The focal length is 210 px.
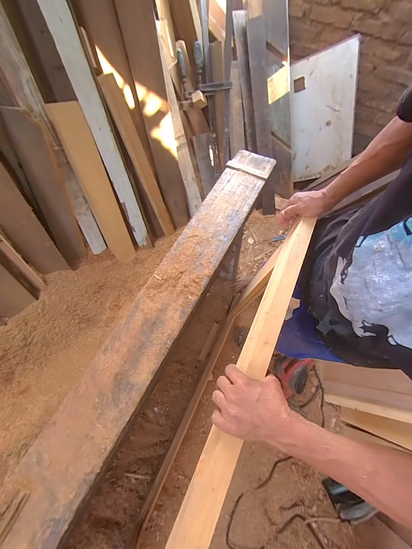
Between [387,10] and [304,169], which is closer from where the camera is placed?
[387,10]

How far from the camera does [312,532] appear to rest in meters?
0.90

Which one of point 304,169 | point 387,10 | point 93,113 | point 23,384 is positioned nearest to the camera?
point 93,113

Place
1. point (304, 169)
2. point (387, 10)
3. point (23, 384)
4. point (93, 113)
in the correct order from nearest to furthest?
point (93, 113) → point (23, 384) → point (387, 10) → point (304, 169)

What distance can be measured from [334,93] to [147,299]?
5.347 feet

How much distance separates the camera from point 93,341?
3.143ft

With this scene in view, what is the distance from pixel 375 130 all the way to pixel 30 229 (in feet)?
6.47

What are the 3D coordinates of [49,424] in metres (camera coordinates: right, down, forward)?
(-0.391, 0.374, 0.529)

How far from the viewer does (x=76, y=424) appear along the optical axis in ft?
1.74

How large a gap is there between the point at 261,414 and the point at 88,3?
1.20 metres

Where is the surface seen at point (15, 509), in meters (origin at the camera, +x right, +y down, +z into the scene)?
(-0.407, 0.503, 0.454)

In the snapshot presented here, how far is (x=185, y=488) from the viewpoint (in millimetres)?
964

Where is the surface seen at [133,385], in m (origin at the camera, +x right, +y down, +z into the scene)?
(-0.194, 0.301, 0.572)

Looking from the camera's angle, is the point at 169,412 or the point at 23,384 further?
the point at 169,412

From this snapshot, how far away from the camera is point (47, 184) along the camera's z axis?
2.698 feet

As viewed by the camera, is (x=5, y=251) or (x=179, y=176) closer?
(x=5, y=251)

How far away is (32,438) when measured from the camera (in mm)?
747

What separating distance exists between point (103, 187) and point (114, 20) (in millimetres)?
534

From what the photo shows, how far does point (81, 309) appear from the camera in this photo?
3.265ft

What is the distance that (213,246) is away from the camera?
0.77 m

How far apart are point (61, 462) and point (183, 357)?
0.70 m

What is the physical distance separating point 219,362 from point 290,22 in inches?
72.33

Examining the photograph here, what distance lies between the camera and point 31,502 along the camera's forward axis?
0.47 m
